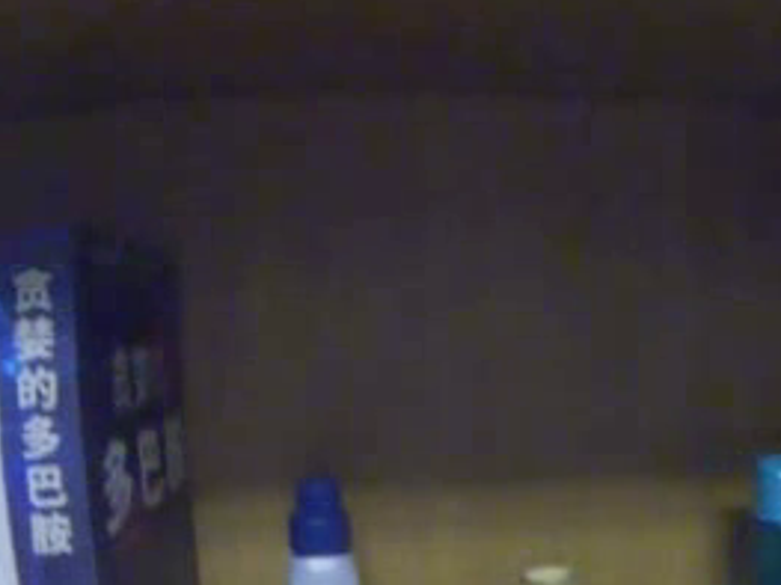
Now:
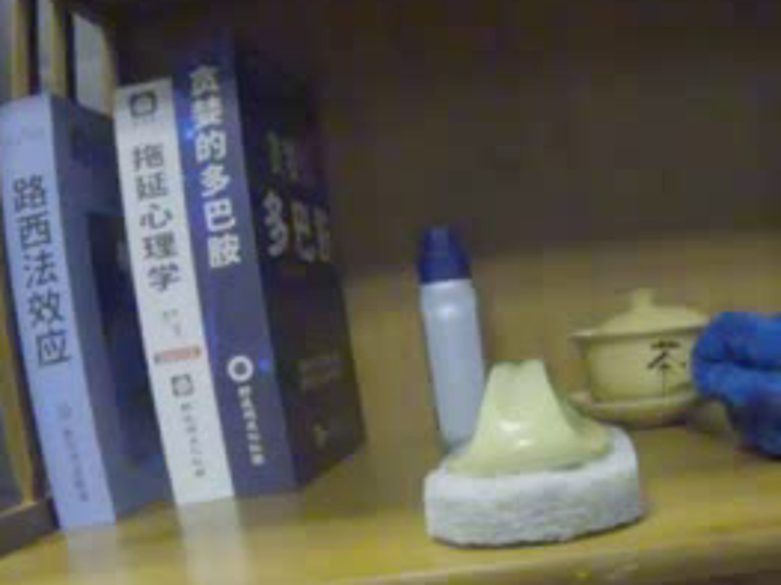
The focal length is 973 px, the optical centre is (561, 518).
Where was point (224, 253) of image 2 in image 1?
[51, 537]
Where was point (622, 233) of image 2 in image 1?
[526, 472]
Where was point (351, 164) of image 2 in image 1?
[216, 349]
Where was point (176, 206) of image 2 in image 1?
out of view
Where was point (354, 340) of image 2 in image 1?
[204, 574]
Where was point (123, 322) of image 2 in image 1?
out of view
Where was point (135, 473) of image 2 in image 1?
out of view
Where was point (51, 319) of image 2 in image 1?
out of view
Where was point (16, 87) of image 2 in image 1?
out of view
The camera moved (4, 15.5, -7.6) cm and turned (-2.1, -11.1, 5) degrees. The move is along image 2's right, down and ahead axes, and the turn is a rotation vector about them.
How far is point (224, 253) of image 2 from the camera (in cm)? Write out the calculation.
In image 1: (51, 537)
Lens distortion: too large to triangulate
Depth ≈ 43.8 cm
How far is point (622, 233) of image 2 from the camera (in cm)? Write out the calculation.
In image 1: (526, 472)
Lens distortion: too large to triangulate
Depth ≈ 60.4 cm
